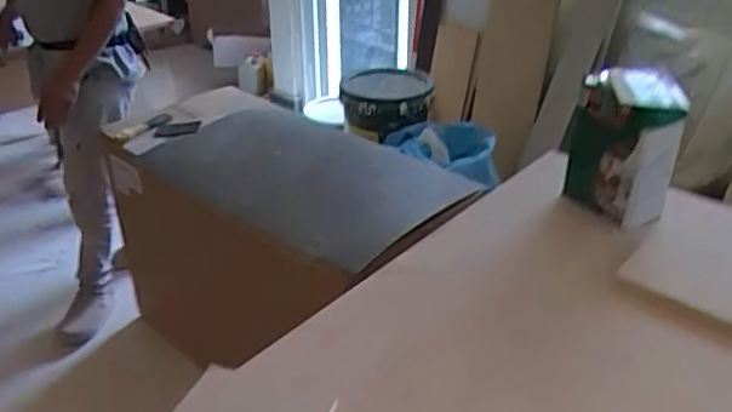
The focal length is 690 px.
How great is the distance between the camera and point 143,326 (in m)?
2.096

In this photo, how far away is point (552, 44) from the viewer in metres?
2.487

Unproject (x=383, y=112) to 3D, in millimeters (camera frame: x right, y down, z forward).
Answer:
(53, -282, 2069)

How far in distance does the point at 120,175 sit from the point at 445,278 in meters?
1.296

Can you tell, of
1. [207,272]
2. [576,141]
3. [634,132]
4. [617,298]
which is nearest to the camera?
[617,298]

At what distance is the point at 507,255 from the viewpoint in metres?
1.075

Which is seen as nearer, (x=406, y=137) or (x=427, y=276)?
(x=427, y=276)

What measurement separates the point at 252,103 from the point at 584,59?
1.171 m

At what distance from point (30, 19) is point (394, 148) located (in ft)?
3.737

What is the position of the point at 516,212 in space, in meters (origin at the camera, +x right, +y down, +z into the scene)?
(0.252, 0.011, 1.151)

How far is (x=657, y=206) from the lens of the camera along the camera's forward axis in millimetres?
1188

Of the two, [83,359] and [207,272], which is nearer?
[207,272]

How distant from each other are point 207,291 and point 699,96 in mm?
1525

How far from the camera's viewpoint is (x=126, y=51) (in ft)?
6.634

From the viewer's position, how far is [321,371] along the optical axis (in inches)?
33.56

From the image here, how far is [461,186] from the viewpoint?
161.4 centimetres

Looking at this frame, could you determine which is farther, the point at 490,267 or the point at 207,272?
the point at 207,272

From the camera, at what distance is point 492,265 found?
1059 mm

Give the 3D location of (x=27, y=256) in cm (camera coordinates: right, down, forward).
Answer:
(-128.3, 19.1, 261.3)

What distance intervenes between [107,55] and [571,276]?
59.98 inches

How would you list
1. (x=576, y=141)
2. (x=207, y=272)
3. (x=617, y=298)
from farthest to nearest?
(x=207, y=272), (x=576, y=141), (x=617, y=298)

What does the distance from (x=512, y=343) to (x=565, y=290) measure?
0.132m

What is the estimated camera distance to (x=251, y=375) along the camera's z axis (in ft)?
2.771
